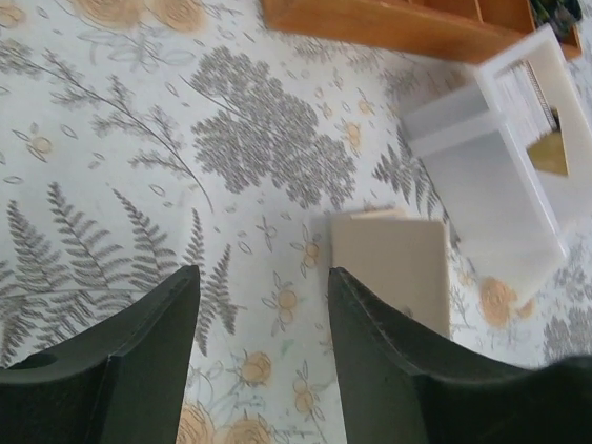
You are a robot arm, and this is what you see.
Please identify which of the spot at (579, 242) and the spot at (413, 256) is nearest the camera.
the spot at (413, 256)
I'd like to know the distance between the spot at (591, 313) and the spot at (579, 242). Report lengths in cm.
7.4 cm
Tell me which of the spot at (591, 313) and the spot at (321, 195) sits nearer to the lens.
the spot at (321, 195)
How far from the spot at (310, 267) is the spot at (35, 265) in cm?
15.5 cm
